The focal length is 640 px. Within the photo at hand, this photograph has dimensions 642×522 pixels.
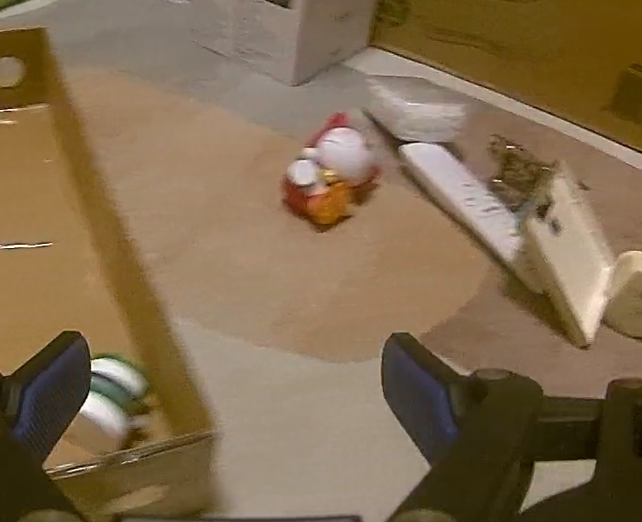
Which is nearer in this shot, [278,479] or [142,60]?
[278,479]

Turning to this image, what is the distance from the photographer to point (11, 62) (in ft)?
1.309

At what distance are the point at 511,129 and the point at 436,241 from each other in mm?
188

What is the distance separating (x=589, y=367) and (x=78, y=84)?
0.417 m

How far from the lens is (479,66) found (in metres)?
0.577

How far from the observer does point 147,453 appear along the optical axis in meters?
0.194

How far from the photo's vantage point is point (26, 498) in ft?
0.211

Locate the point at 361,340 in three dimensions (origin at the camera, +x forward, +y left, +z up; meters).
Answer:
(0.334, -0.022, -0.041)

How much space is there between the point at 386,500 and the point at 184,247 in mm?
180

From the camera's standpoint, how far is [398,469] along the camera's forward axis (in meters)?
0.282

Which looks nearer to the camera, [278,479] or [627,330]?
[278,479]

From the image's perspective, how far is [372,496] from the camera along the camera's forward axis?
0.269m

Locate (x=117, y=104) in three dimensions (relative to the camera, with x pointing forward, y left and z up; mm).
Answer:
(456, 153, 117)

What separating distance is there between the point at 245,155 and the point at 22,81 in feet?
0.565

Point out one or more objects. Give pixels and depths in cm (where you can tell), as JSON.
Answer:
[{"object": "flat white box", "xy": [569, 245], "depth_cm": 37.6}, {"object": "white remote", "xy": [462, 185], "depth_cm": 42.6}, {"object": "shallow cardboard tray", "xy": [101, 177]}]

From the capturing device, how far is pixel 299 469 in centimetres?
27.2

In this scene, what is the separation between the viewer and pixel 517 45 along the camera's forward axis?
549 mm

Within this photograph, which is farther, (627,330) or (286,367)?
(627,330)
